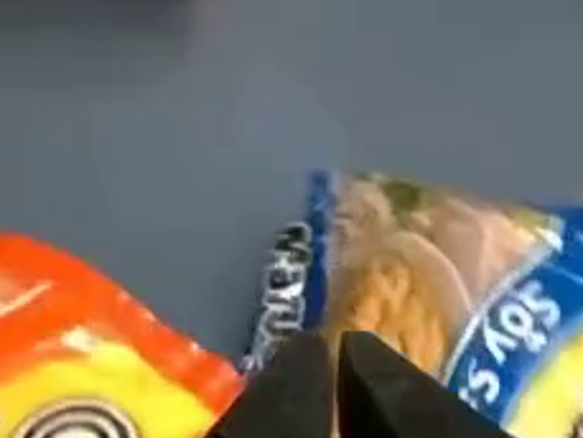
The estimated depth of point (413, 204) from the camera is 18 cm.
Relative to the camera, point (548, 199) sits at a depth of 22 cm.
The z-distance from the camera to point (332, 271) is 18 cm.
